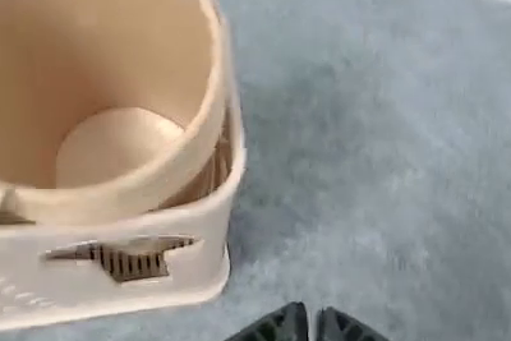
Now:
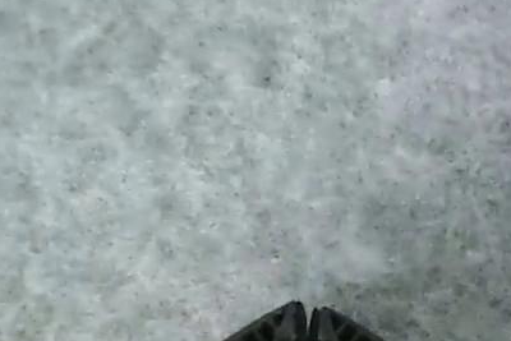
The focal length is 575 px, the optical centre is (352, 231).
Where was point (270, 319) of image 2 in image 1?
on the gripper
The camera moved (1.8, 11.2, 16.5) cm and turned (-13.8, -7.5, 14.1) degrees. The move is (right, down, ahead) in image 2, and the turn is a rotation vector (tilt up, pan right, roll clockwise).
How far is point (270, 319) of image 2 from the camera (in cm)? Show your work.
Same point in image 1: it moves with the camera, so can't triangulate
Depth ≈ 12.1 cm
